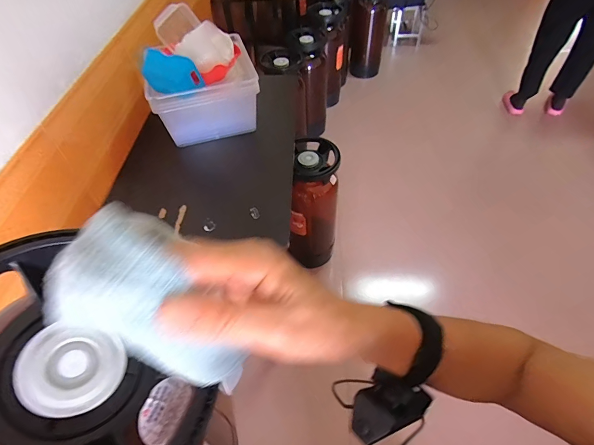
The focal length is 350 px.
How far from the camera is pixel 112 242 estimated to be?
0.479ft

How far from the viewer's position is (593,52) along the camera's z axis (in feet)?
5.181

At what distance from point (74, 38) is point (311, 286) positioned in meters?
0.997

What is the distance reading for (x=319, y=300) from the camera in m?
0.192

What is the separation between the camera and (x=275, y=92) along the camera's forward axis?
1.699 m

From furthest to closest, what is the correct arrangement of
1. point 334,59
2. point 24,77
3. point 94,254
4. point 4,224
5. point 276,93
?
point 334,59 > point 276,93 > point 24,77 > point 4,224 > point 94,254

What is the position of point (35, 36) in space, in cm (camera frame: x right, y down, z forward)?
(-56.3, -40.2, 75.3)

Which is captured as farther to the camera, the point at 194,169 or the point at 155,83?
the point at 194,169

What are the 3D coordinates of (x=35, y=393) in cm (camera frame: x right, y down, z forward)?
(-19.4, 12.7, 25.9)

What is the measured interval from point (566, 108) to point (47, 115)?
100.66 inches

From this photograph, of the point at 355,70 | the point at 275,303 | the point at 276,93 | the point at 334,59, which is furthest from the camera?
the point at 355,70

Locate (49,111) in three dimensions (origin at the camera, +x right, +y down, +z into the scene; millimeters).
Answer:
(-534, -240, 755)

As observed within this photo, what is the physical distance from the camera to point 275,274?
191mm

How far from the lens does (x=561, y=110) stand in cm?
209.0

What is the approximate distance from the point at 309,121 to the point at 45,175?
1404 millimetres

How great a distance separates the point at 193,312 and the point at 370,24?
2521mm

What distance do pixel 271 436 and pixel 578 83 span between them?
7.521 feet

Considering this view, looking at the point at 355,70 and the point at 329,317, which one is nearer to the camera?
the point at 329,317

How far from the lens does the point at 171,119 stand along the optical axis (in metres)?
0.979

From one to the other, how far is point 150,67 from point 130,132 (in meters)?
0.233

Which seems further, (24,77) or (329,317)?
(24,77)

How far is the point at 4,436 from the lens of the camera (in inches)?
9.96

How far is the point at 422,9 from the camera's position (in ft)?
7.954
